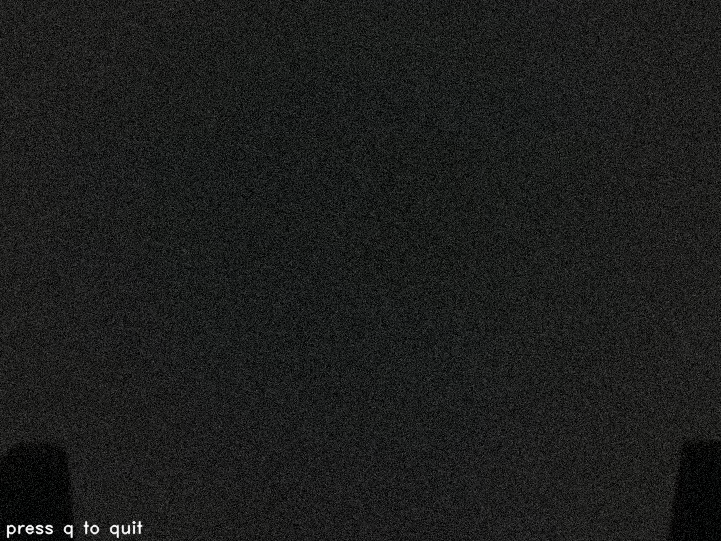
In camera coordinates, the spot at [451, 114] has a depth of 45.3 cm.
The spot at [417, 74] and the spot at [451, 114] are 2.8 cm apart.
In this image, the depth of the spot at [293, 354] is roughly 39.6 cm.
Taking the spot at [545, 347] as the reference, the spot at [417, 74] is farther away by 7.3 cm.
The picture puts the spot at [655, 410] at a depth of 37.9 cm.
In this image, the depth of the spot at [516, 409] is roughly 38.1 cm.
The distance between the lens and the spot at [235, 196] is 43.5 cm.
